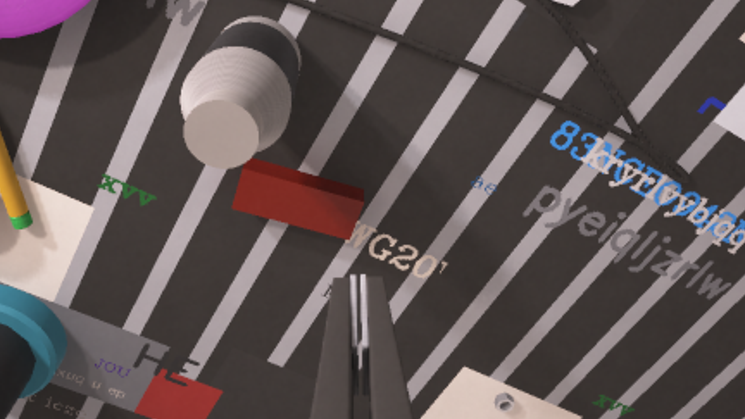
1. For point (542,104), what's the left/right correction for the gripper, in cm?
right 11.4 cm
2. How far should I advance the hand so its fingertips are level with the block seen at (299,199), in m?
about 0.181 m
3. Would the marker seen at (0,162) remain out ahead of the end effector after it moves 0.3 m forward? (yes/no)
no
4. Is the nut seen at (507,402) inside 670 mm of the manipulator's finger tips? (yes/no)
yes
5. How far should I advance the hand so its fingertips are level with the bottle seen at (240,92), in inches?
about 5.0 in
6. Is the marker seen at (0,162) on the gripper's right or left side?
left
